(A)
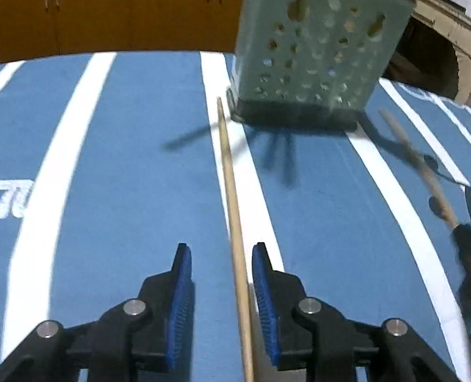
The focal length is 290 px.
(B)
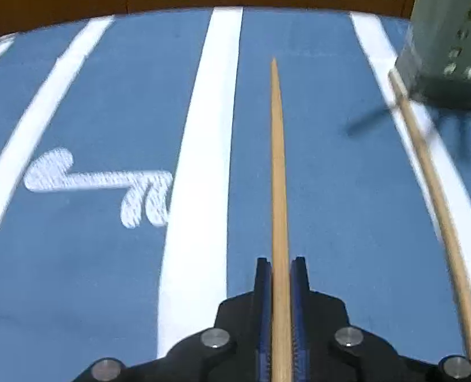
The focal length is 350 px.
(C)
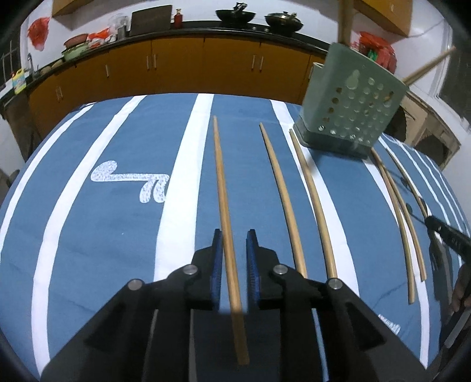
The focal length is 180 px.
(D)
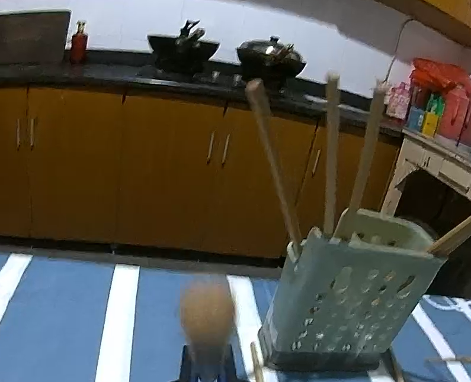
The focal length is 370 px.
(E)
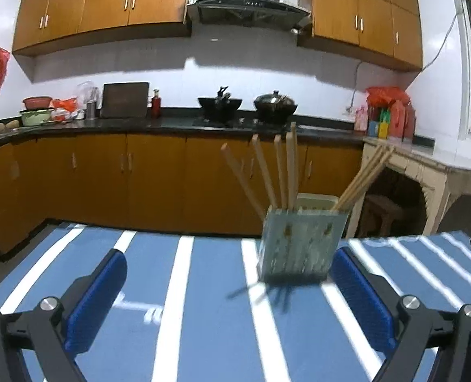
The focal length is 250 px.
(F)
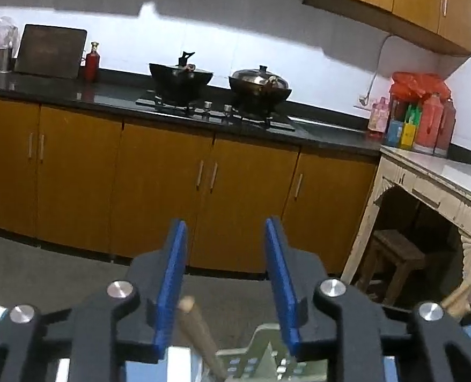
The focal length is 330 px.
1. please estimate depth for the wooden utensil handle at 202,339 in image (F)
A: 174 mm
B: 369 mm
A
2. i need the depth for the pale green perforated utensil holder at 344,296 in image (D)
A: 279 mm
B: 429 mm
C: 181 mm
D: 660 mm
A
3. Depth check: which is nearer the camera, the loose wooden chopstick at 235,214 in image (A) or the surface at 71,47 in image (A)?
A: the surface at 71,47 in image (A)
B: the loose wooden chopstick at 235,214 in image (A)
B
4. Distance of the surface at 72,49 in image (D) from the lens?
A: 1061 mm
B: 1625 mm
B
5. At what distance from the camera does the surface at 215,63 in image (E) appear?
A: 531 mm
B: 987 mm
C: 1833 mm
C
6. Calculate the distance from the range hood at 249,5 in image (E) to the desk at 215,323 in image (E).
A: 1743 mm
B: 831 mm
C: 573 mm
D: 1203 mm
A
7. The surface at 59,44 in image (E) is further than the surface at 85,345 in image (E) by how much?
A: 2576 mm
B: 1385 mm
B
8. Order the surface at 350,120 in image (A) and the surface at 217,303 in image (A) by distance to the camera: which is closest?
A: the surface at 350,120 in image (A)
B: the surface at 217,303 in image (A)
B
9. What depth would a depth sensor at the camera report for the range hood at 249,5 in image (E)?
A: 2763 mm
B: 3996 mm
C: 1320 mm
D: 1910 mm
C
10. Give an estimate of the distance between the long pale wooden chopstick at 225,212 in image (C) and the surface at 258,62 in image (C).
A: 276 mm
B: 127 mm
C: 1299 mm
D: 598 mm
C
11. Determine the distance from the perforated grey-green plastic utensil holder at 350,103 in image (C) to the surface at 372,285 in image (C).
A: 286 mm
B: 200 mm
B
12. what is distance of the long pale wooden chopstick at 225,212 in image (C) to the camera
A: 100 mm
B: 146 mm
B
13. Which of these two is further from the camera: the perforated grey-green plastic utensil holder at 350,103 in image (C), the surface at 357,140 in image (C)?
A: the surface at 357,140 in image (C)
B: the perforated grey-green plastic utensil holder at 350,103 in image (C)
A
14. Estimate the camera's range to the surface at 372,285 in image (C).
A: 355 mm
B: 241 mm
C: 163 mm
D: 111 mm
D
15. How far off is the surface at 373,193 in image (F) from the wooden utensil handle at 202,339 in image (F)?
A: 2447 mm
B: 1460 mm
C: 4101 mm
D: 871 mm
B
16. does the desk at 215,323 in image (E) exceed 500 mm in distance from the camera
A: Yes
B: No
B
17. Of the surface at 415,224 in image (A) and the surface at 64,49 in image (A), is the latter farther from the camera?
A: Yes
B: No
A
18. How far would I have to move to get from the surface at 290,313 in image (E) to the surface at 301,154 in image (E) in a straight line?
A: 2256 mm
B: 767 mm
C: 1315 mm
C
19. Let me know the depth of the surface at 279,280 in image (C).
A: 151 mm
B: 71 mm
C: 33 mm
B
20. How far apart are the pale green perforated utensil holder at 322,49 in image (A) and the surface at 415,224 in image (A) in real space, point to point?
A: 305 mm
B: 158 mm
B
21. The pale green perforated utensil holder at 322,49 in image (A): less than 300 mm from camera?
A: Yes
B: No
A
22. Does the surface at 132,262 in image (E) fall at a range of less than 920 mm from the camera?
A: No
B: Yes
B
